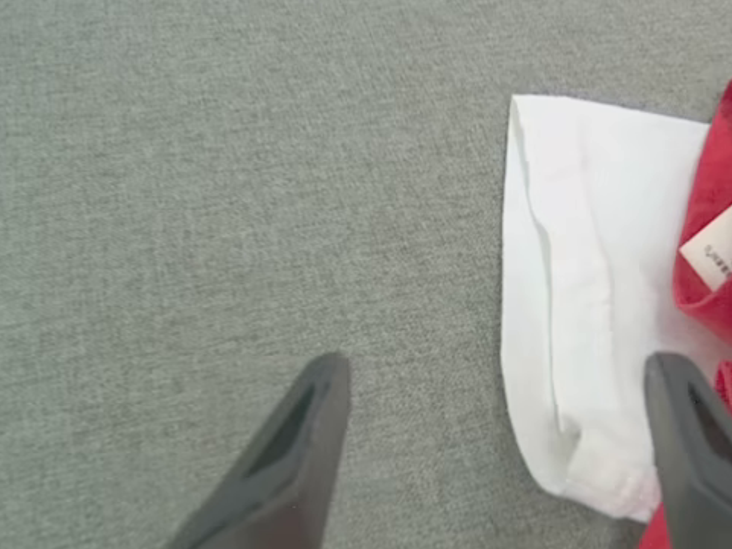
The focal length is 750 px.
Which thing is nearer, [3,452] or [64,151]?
[3,452]

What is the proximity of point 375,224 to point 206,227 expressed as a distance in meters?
0.038

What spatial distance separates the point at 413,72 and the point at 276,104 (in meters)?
0.038

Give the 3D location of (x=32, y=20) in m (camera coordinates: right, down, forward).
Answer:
(-0.091, -0.070, 0.221)

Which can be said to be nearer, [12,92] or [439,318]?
[439,318]

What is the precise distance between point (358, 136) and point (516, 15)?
0.224 feet

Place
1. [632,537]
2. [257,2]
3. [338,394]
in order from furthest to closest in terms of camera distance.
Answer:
[257,2] > [632,537] > [338,394]

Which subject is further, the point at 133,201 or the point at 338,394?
the point at 133,201

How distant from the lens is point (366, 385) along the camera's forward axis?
15.5 cm

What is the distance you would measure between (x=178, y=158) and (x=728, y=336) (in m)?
0.134

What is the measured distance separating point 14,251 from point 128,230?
24 millimetres

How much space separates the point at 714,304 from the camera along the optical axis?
0.144 m

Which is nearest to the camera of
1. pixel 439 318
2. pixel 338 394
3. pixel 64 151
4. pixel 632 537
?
pixel 338 394

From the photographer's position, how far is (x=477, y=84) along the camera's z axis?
20.2 cm

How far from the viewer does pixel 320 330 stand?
161 mm

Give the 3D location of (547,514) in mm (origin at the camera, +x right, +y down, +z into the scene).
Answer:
(35, 47, 140)

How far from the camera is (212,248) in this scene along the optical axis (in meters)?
0.173

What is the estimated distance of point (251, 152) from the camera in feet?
0.621

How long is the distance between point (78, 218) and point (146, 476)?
2.55 inches

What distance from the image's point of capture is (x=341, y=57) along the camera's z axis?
0.686 feet

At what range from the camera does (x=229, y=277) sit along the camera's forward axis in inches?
6.66

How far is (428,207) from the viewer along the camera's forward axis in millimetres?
178

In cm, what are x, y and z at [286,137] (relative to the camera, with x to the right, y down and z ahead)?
(-1.9, -3.4, 19.2)
